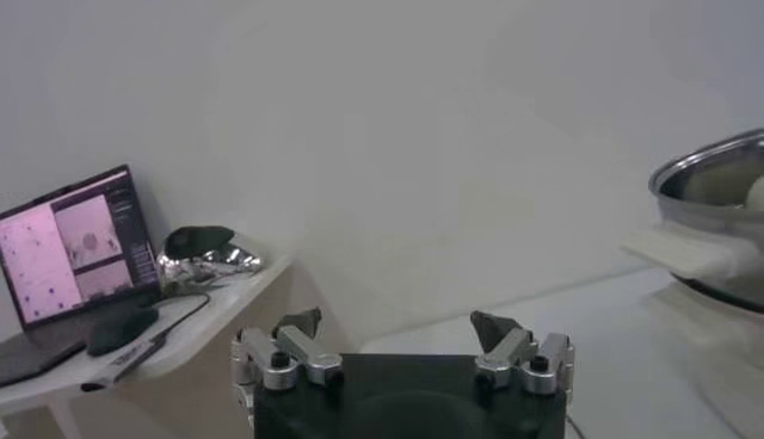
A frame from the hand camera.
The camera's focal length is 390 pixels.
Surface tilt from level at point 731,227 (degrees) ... 87
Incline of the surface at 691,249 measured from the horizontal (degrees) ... 10
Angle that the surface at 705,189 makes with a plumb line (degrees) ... 15
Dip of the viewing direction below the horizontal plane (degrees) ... 11
